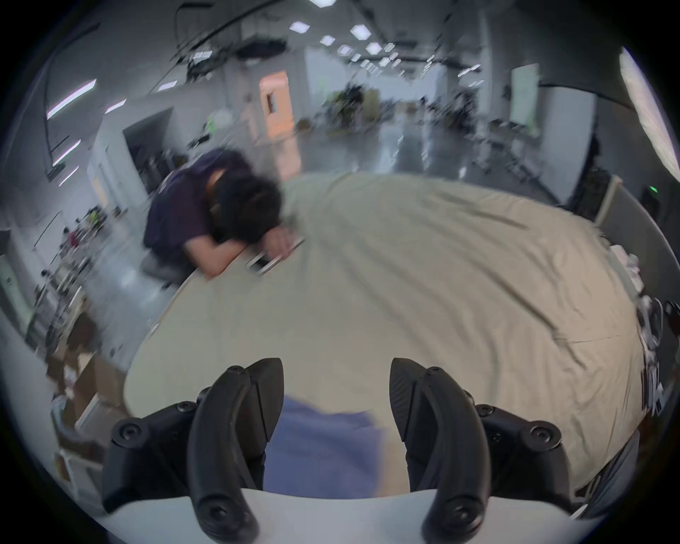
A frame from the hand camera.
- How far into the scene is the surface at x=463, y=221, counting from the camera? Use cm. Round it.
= 58
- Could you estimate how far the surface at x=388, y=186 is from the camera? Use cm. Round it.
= 78
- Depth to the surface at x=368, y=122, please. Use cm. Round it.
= 512
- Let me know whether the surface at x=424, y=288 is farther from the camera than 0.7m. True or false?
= False
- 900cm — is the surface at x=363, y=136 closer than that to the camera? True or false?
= True
